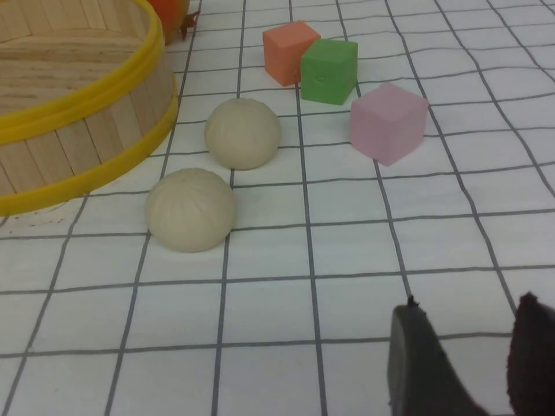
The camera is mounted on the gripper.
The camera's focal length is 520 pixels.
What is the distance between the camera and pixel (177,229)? Roughly 28.7 centimetres from the viewpoint.
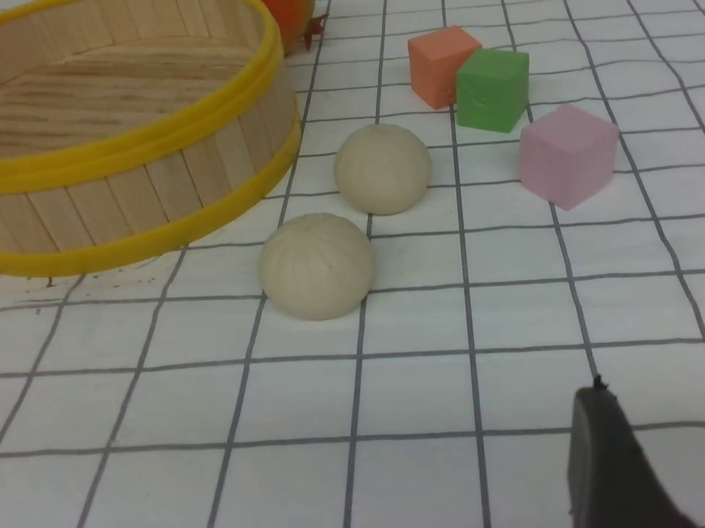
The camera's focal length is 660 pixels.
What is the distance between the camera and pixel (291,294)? Roughly 29.3 centimetres from the viewpoint.
